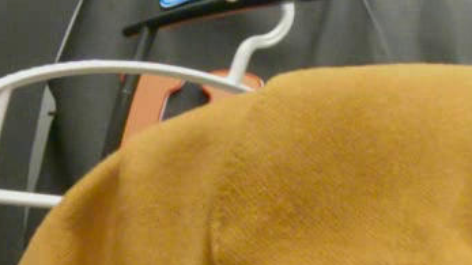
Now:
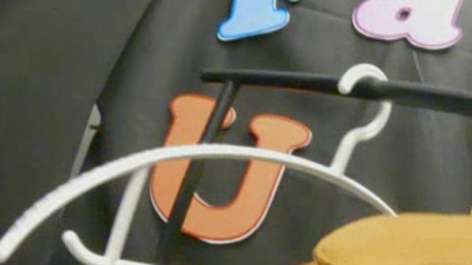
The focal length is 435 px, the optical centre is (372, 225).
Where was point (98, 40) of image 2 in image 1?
[43, 27]
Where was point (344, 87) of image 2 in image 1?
out of view
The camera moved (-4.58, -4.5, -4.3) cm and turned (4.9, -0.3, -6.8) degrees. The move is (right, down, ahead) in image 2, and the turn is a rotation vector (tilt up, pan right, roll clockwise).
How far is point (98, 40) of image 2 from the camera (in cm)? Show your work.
Match in image 1: (43, 27)
Lens distortion: too large to triangulate
Depth ≈ 69.3 cm
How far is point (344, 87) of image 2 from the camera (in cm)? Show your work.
Match in image 1: out of view, so can't triangulate
Depth ≈ 27.7 cm
